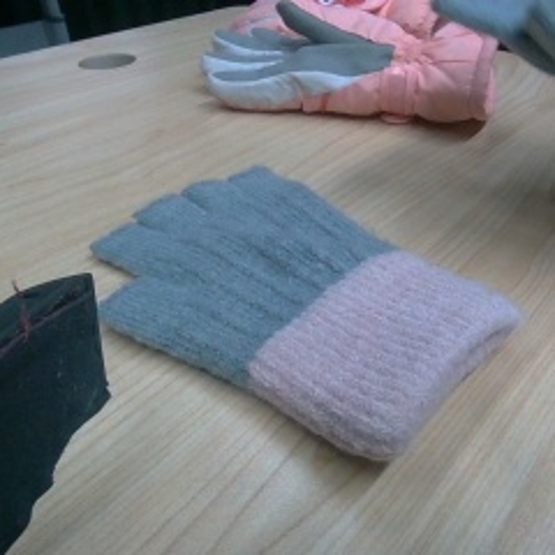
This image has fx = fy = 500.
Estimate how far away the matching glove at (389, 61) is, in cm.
34.6
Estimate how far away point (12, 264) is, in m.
0.212
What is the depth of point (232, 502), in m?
0.131
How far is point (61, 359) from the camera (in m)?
0.073
